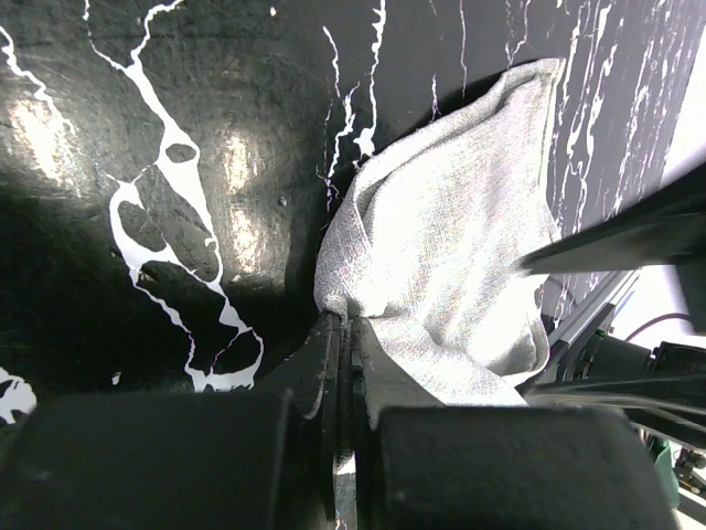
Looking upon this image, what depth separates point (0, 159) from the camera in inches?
3.06

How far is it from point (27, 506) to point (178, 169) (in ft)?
0.279

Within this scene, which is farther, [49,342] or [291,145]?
[291,145]

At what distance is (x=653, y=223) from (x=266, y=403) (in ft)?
0.660

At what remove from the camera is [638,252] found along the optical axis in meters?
0.202

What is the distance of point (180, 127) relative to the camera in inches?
3.93

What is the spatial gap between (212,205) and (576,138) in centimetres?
28.7

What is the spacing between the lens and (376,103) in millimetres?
146

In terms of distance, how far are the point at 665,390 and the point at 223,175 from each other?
18.2 cm

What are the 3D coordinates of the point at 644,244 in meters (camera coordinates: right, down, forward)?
(0.133, -0.011, 0.195)

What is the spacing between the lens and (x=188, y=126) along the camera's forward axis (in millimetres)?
101

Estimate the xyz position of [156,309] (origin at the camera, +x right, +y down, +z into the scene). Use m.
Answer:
(-0.050, 0.010, 0.108)

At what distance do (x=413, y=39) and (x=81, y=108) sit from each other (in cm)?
11.2

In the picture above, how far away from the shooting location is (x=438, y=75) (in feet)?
0.547

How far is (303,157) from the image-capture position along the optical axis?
12.9cm

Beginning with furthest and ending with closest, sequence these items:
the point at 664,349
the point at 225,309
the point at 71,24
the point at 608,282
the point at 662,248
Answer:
the point at 608,282
the point at 664,349
the point at 662,248
the point at 225,309
the point at 71,24

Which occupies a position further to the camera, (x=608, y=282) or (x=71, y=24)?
(x=608, y=282)

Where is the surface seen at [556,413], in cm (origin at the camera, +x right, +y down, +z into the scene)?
(1.7, 1.2, 3.5)

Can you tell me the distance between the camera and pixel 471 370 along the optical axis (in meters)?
0.210

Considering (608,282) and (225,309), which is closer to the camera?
(225,309)

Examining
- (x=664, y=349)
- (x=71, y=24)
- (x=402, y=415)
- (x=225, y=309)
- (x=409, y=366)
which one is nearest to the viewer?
(x=402, y=415)

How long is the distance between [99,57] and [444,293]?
0.558 ft

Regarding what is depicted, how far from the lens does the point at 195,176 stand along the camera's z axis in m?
0.106
